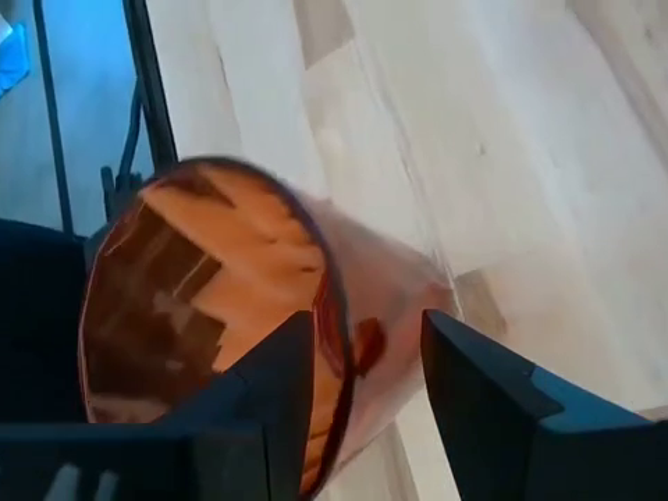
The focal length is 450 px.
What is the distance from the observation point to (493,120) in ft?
0.621

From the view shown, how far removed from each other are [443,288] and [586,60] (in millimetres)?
104

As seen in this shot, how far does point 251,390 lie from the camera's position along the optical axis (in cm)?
6.6

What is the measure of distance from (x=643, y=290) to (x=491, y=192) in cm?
6.4

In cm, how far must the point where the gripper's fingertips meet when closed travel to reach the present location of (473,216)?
10.1

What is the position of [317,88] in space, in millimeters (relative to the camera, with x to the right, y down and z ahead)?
(-8, -85, 237)

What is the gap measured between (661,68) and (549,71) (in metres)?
0.037

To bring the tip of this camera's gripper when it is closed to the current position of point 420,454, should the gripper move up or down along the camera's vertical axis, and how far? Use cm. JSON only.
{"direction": "down", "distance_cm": 7.0}

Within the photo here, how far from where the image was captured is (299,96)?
9.58 inches

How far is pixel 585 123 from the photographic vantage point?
17.1 cm

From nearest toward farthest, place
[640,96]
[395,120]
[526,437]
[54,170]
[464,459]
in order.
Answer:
[526,437], [464,459], [640,96], [395,120], [54,170]

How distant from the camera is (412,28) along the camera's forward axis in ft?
0.694

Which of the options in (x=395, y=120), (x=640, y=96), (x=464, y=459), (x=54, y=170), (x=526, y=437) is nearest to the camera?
(x=526, y=437)

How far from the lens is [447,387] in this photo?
0.088 m

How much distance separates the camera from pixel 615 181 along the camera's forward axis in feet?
0.542

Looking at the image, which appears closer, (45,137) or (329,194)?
(329,194)

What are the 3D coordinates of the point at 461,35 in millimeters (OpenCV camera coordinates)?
(56, -95, 199)

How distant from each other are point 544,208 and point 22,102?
7.425ft

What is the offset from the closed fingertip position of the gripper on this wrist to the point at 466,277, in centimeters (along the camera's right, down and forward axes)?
(4.6, -0.7, 8.1)

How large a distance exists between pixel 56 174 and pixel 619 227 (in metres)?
1.930

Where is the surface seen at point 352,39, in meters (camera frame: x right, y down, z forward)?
(0.009, -0.107, 0.228)

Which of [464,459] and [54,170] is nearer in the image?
[464,459]

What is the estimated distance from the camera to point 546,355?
0.173 m

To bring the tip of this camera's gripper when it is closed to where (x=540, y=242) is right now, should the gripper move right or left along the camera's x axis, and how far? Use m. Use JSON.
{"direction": "right", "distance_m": 0.071}

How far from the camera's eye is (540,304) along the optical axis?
175mm

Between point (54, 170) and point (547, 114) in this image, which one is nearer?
point (547, 114)

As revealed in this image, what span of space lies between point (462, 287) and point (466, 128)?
0.223 ft
